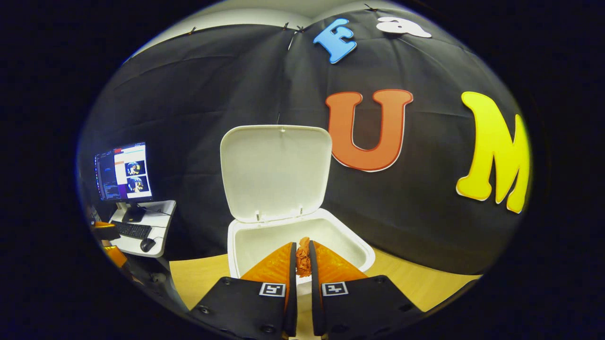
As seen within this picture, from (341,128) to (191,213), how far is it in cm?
100.0

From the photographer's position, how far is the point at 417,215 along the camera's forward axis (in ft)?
1.085

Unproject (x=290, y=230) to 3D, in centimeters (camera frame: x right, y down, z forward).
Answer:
(-2.8, 14.1, 31.6)

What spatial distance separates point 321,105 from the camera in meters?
0.560

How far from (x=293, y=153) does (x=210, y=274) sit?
533mm

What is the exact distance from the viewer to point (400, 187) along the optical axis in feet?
1.194

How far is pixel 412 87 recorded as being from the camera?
0.871 ft

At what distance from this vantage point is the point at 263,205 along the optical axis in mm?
286

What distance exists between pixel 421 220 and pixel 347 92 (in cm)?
53.6

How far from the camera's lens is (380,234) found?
17.05 inches

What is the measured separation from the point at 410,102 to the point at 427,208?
340 millimetres

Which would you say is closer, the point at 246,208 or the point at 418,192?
the point at 246,208

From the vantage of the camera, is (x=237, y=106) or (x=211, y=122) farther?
(x=211, y=122)

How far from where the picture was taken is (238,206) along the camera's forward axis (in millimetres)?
265

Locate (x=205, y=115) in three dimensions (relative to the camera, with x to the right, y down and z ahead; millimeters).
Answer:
(-574, -394, 688)

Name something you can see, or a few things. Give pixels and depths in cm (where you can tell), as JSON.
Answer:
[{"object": "raised lid", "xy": [276, 172], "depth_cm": 26.7}, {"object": "open bin", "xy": [364, 254], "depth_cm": 19.5}, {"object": "mouse", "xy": [147, 244]}]

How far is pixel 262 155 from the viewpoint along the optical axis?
0.243m
